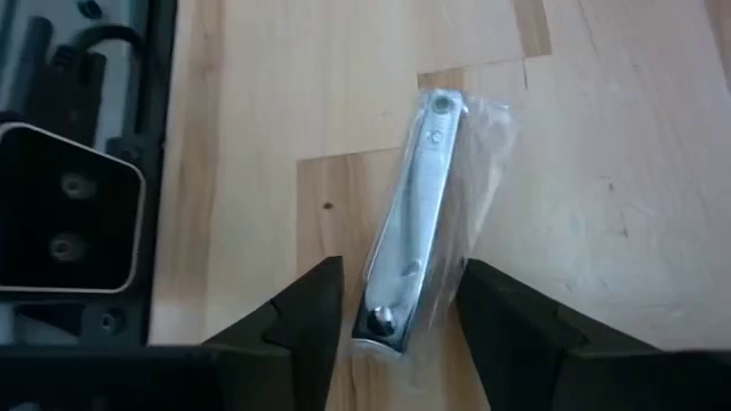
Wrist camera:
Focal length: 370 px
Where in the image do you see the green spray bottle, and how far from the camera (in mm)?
Green spray bottle not found.

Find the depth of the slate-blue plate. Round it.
Not in view.

